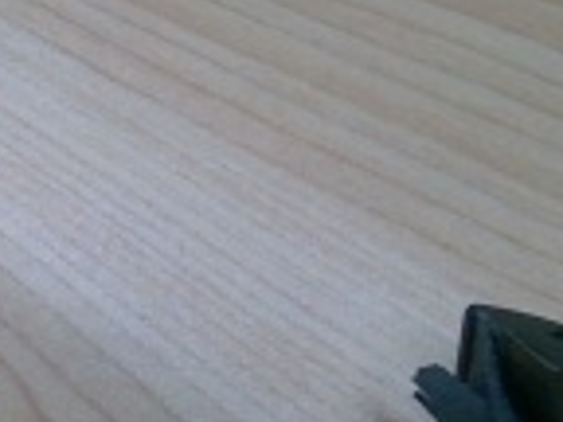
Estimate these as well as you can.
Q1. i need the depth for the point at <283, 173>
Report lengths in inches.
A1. 5.3 inches

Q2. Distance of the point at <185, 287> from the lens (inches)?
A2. 4.7 inches

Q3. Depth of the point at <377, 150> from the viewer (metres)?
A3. 0.140 metres

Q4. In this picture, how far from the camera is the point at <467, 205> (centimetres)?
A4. 13.7 centimetres

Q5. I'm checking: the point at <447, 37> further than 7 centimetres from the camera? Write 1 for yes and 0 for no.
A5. 1

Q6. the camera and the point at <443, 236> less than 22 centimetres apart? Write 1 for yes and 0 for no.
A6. 1

